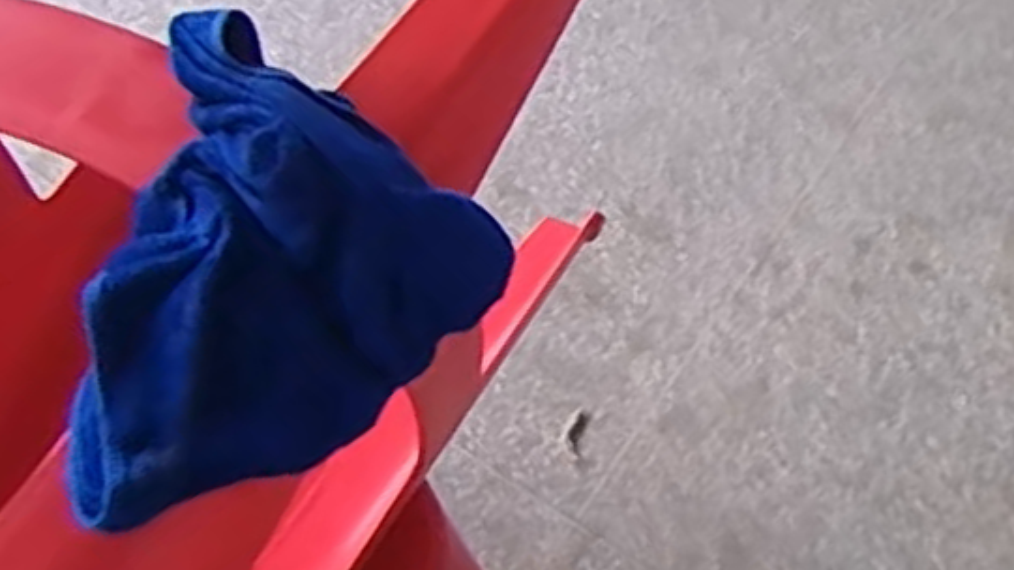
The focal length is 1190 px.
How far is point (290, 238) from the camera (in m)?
0.453
